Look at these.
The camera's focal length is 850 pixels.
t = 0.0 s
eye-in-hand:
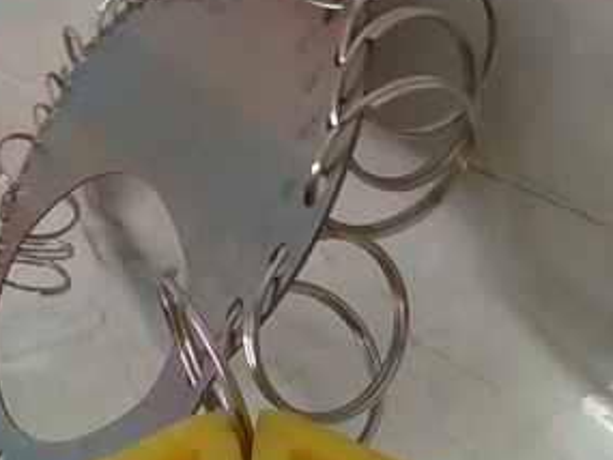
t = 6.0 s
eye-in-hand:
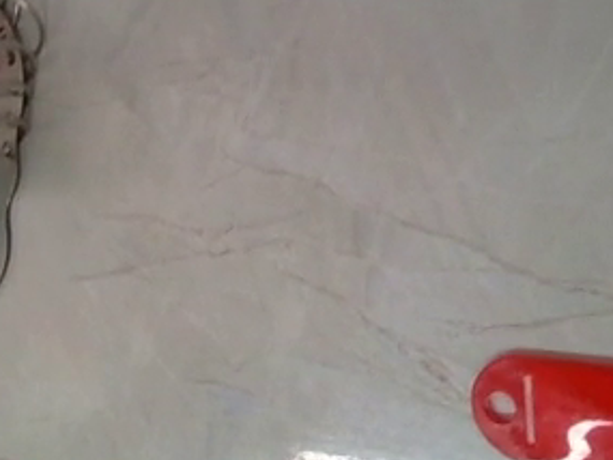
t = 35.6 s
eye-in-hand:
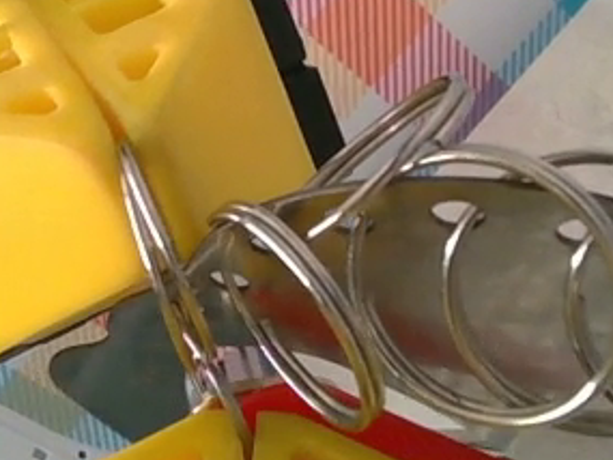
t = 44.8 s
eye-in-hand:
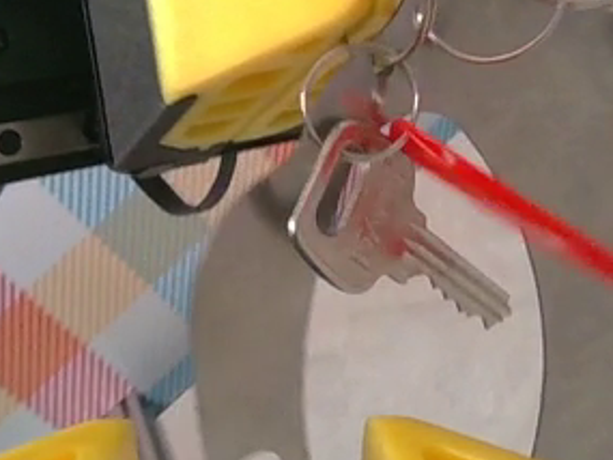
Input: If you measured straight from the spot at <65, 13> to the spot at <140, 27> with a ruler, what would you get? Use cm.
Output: 4.8 cm
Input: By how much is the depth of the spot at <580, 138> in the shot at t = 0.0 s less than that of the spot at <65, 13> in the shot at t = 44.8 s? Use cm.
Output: 7.1 cm
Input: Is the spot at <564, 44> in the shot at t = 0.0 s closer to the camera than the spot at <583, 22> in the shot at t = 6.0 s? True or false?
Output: true
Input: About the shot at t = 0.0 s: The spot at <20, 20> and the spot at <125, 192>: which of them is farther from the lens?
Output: the spot at <20, 20>
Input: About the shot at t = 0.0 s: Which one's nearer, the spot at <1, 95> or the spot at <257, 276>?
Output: the spot at <257, 276>
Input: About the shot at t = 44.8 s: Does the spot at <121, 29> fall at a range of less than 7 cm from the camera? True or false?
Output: false
